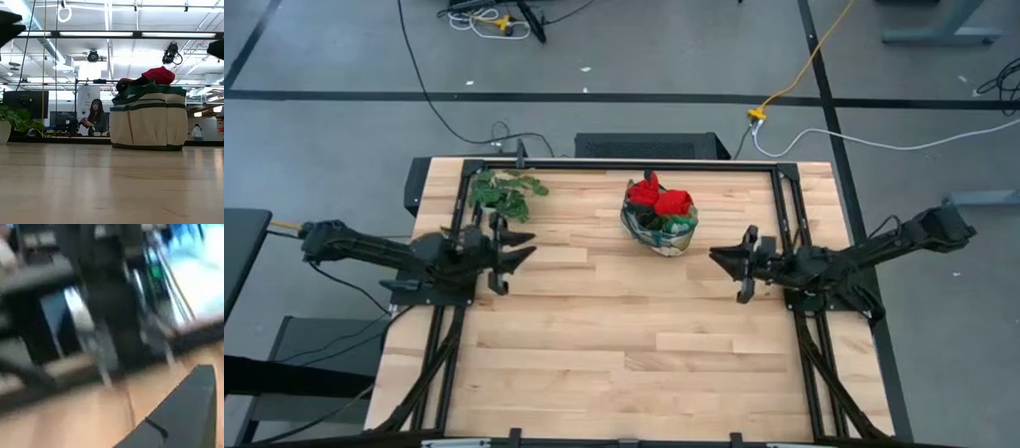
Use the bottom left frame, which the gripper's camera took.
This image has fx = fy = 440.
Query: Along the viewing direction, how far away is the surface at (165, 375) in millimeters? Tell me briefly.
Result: It's about 676 mm away.
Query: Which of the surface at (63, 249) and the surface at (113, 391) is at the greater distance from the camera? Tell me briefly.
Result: The farther one is the surface at (113, 391).
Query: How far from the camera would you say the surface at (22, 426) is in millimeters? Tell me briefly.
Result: 674 mm or so.
